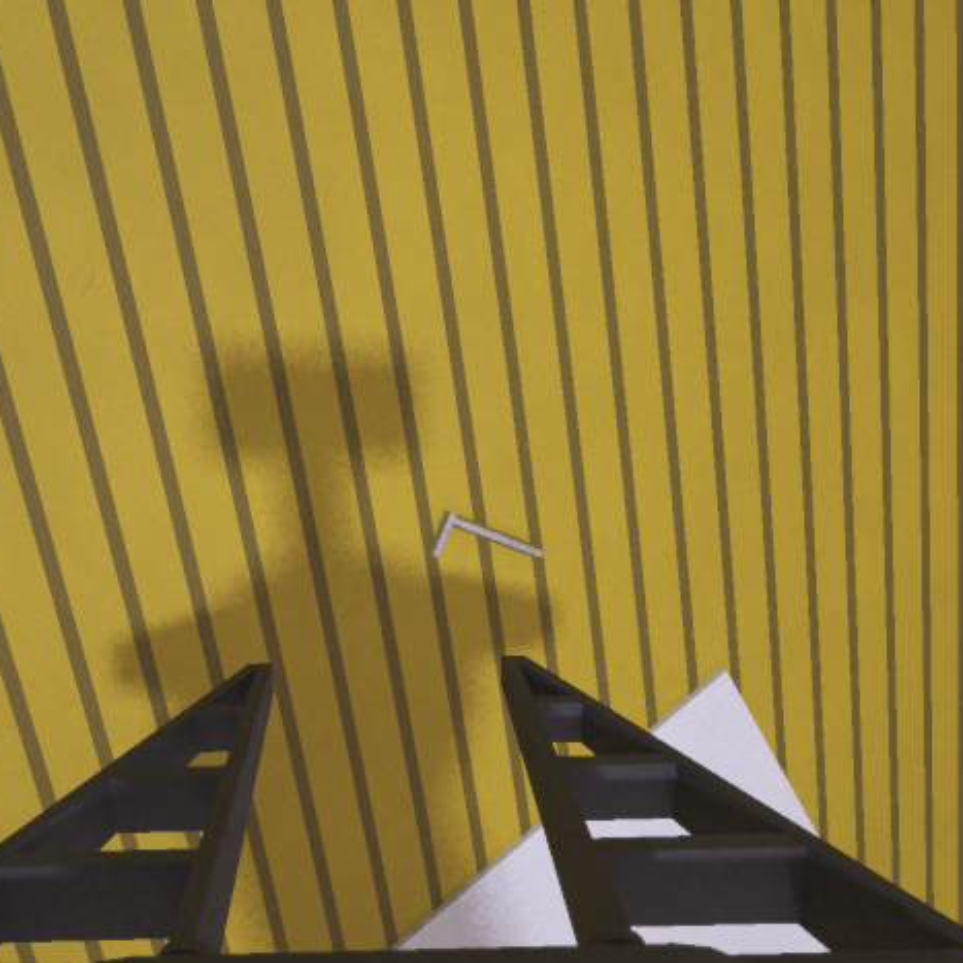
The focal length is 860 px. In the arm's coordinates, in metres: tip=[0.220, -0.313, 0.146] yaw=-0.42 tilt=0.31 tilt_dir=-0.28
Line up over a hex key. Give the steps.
Hex key: pixel (483, 533)
Spot straight below the gripper: (287, 554)
Gap right in the picture ≈ 0.054 m
Gap up in the picture ≈ 0.000 m
Picture right, in the arm's axes = (cos(yaw), sin(yaw)) = (cos(-0.42), sin(-0.42)) = (0.913, -0.408)
Picture up, in the arm's axes = (-sin(yaw), cos(yaw)) = (0.408, 0.913)
Move = gap right × picture right + gap up × picture up = 0.054 × (0.913, -0.408) + 0.000 × (0.408, 0.913) = (0.049, -0.022) m
Target = tip + move = (0.220, -0.313) + (0.049, -0.022) = (0.269, -0.335) m
Distance to move = √(0.049² + (-0.022)²) = 0.054 m
Lined up to begin with (within 0.02 m)? 0.054 ≥ 0.02, so no
